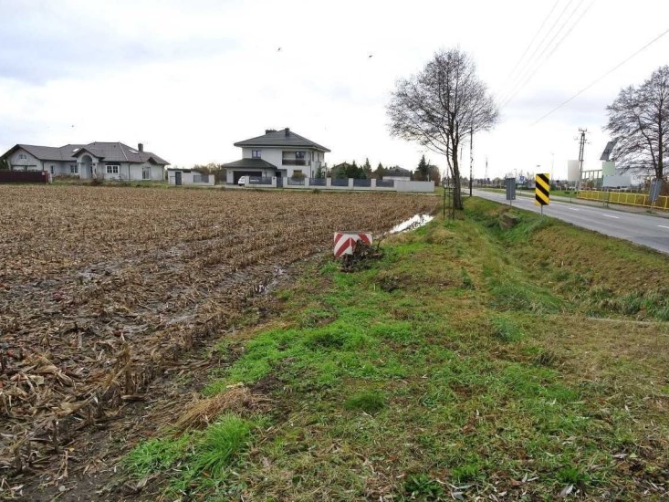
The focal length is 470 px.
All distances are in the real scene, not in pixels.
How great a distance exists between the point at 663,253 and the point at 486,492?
34.7 ft

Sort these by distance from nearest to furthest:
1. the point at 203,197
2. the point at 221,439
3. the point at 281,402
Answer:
the point at 221,439 < the point at 281,402 < the point at 203,197

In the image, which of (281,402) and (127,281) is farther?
(127,281)

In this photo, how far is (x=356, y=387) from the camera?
4582mm

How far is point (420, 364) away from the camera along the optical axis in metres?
5.13

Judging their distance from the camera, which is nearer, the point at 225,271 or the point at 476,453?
the point at 476,453

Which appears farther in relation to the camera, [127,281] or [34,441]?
[127,281]

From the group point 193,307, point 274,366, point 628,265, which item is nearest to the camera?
point 274,366

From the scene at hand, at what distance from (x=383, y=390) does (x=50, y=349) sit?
13.4ft

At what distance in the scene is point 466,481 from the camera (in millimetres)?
3147

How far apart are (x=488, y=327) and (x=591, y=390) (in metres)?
1.98

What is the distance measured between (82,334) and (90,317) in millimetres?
775

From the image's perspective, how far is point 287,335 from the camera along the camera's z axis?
6.14 metres

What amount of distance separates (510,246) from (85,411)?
659 inches

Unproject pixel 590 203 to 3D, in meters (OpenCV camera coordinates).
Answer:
(22.98, -4.31, 41.56)

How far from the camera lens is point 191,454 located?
3.56m

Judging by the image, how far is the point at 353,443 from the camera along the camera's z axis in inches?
142

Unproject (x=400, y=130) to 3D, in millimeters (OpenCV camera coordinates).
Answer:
(4760, -8671, 33812)

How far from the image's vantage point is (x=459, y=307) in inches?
296

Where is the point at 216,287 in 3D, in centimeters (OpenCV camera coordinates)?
(-234, 72, 941)

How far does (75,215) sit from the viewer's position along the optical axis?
2162 cm

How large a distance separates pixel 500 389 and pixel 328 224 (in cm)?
1786

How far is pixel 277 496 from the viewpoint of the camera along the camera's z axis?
305cm
